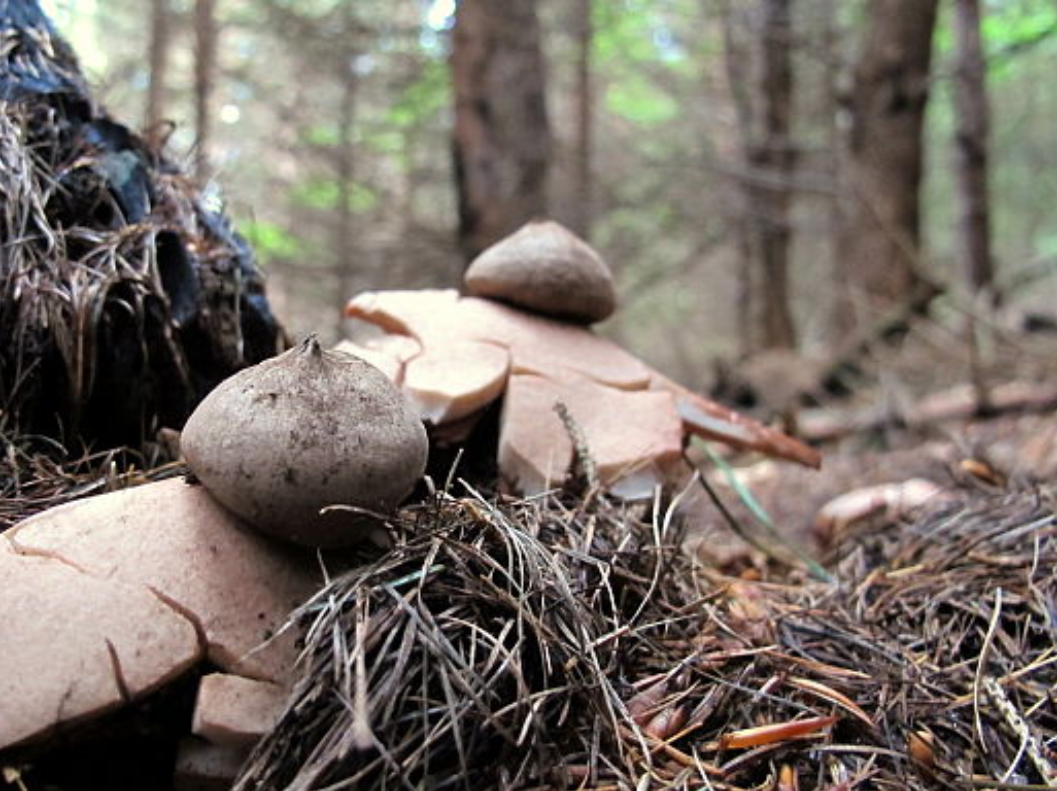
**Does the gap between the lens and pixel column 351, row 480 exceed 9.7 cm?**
Yes.

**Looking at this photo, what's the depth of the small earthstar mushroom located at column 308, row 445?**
Approx. 13.2 cm.

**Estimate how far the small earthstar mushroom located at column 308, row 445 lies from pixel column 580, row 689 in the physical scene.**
Approx. 3.7 cm.

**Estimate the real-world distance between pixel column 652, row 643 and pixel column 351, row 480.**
Approx. 4.1 cm.

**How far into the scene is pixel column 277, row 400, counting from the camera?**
Approx. 13.4 cm.

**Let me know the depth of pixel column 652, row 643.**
Approx. 14.9 cm.

